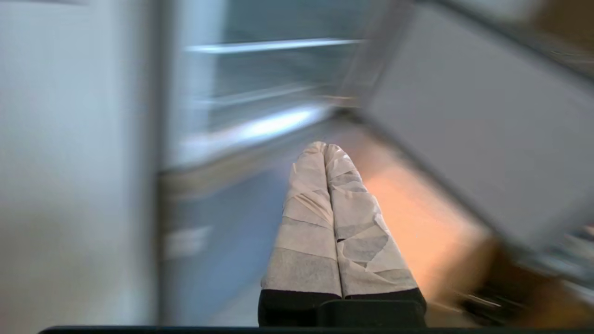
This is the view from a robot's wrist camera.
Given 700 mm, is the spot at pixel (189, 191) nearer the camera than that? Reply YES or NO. YES
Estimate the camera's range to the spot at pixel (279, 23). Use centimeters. 55 cm
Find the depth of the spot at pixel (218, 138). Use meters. 0.61 m
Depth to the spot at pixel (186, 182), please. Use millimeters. 570 mm
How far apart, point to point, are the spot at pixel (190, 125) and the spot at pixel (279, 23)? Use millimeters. 238 mm
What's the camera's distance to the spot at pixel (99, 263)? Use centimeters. 58 cm
